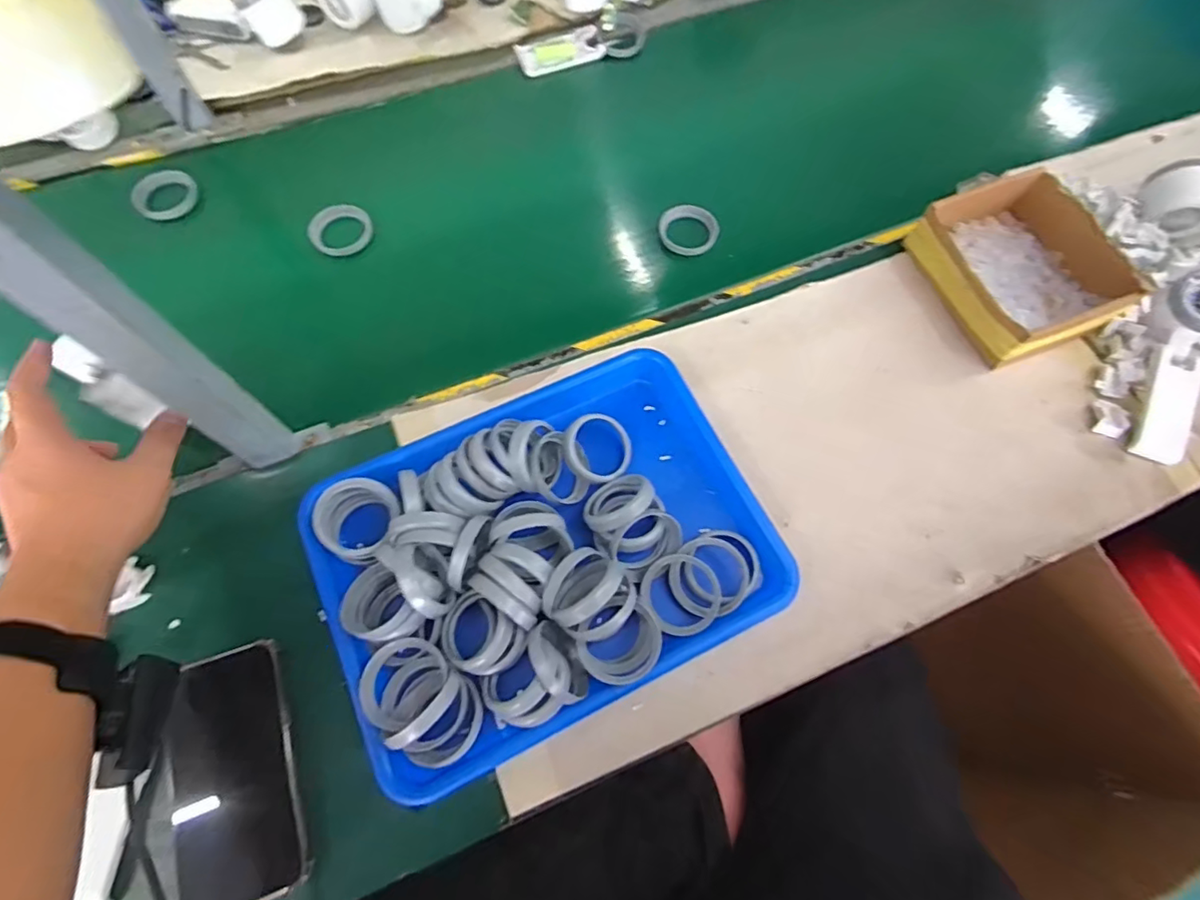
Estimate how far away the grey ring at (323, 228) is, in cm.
59.5
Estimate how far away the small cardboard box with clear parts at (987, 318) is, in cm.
54.8
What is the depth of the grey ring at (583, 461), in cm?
46.8
